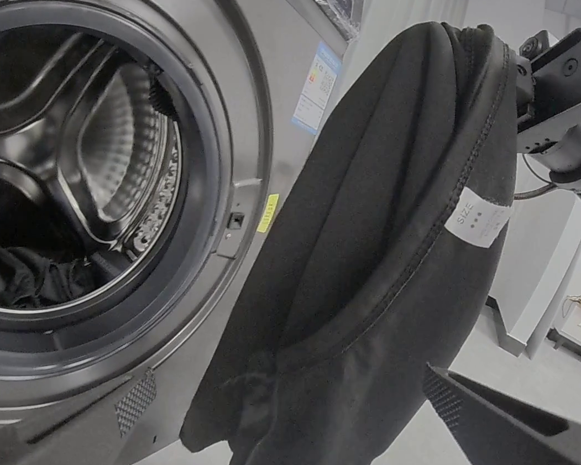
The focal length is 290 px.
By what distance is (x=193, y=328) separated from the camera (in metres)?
0.360

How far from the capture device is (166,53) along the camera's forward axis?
0.634ft

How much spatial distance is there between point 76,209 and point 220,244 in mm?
311

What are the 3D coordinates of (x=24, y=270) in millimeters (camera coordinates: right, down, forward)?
(-328, 49, 272)

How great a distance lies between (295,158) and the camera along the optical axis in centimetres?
37.8

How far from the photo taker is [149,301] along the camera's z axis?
300 mm

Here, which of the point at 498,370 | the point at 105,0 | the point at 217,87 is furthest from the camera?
the point at 498,370

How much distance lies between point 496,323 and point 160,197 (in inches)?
91.18

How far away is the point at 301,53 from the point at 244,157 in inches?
5.48

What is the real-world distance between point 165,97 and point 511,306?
2.247 meters

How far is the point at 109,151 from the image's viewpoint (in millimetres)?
462

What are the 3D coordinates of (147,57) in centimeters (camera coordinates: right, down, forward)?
(-11.1, -13.7, 18.7)

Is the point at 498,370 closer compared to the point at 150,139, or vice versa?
the point at 150,139

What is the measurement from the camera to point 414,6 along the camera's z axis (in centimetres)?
124.3

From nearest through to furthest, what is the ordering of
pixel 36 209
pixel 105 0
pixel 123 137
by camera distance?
pixel 105 0, pixel 36 209, pixel 123 137

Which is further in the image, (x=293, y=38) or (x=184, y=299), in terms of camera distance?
(x=184, y=299)

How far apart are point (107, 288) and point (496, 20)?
3322 millimetres

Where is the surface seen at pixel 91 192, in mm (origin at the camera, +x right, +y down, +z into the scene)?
(-361, -73, 453)

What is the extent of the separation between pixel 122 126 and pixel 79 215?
18.3 centimetres

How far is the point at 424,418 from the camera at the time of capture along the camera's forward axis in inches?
29.85

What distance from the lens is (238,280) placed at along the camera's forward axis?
15.36 inches

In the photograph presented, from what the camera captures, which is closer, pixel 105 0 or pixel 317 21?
pixel 105 0

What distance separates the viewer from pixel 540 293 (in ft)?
4.306
